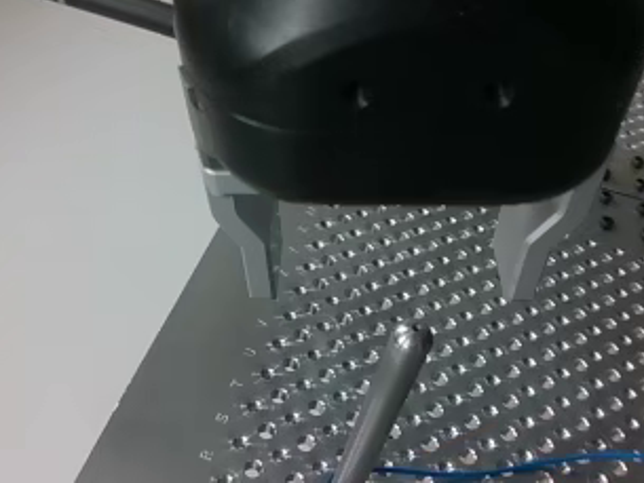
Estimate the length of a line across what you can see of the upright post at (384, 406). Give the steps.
Physical size ≈ 1.1 cm
Edge pixels: (366, 398), (398, 413)
Apparent size = sqrt((398 - 366)^2 + (413 - 398)^2) = 35 px
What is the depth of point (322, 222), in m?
0.42
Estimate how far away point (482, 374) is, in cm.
36.2
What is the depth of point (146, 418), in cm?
30.8
